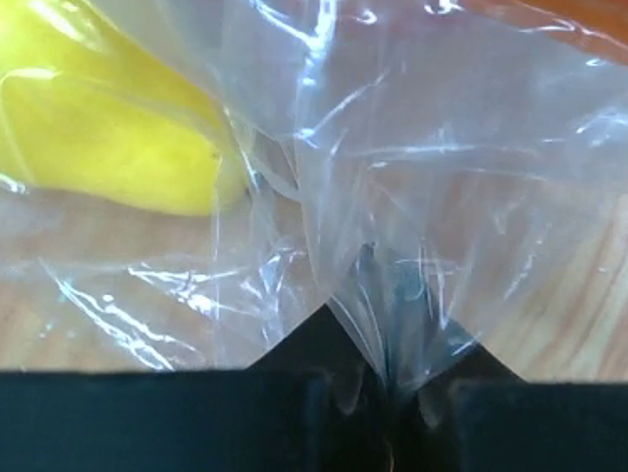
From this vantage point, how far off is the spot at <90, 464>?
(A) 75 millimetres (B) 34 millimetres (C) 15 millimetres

B

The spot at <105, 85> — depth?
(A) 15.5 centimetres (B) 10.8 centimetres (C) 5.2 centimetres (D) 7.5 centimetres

A

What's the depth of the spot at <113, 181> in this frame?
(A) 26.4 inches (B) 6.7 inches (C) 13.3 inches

B

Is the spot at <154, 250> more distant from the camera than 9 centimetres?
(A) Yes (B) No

A

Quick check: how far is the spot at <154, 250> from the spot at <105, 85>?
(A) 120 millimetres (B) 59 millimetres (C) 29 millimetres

B

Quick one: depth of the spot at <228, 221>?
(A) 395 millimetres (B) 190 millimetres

B

